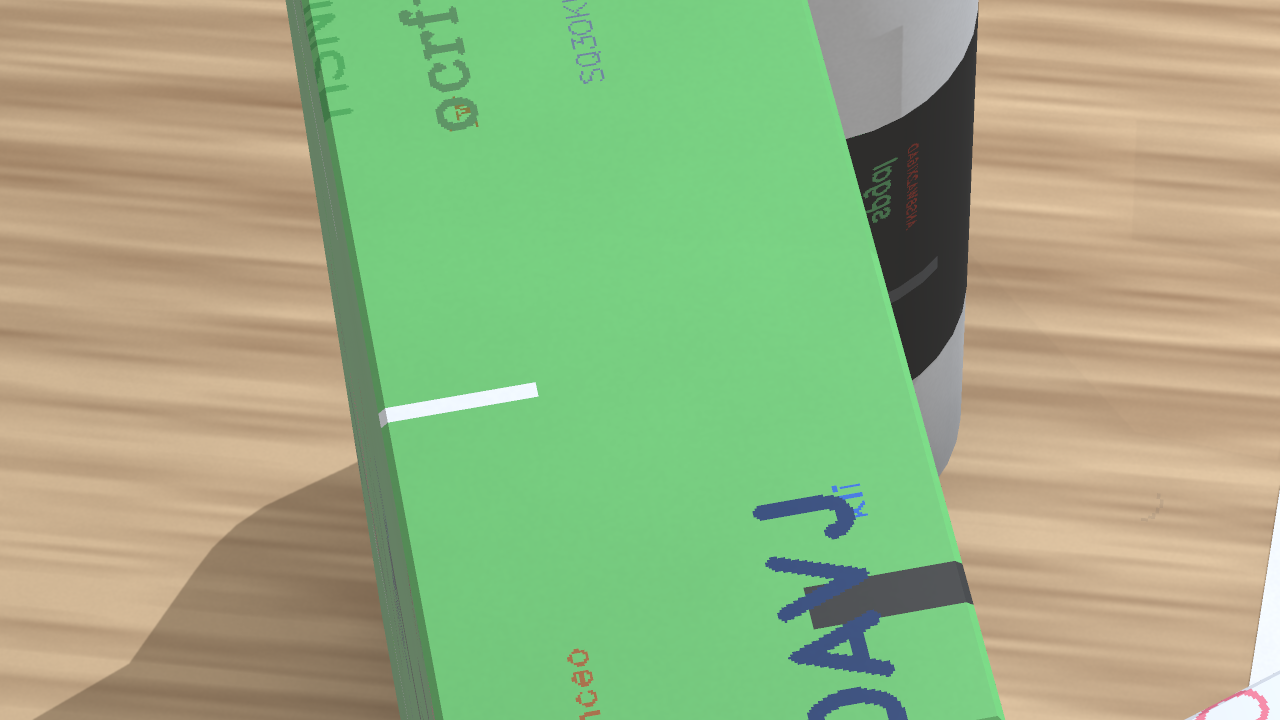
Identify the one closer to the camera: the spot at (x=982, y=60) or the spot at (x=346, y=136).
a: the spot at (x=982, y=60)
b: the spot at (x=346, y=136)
b
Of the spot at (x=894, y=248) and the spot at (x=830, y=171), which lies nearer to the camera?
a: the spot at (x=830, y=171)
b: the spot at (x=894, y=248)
a
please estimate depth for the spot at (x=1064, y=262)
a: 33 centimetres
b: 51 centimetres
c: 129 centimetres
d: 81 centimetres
d
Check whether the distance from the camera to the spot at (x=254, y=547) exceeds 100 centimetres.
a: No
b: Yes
a
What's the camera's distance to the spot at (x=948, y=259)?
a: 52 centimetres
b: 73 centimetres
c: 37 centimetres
b
